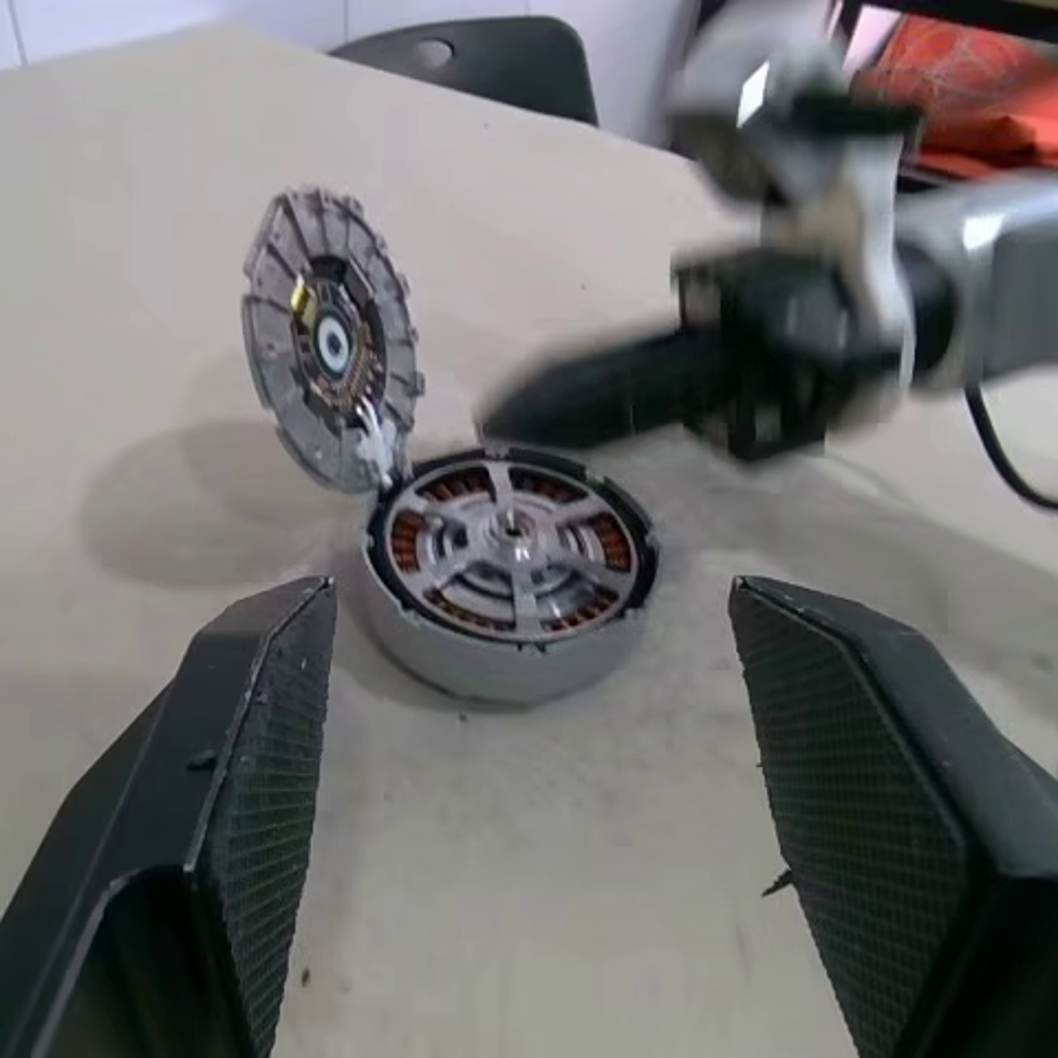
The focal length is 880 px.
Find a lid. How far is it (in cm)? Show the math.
Location: (329, 336)
Endpoints: (302, 189), (360, 493)
Span in pixels = √((360 − 302)² + (493 − 189)²) = 309 px
Real span ≈ 8.1 cm
Depth = focal length × real span ÷ span in pixels = 880 × 8.1 ÷ 309 = 23.1 cm
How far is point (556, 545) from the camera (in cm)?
25.9
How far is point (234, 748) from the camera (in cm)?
6.8
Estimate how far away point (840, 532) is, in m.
0.310
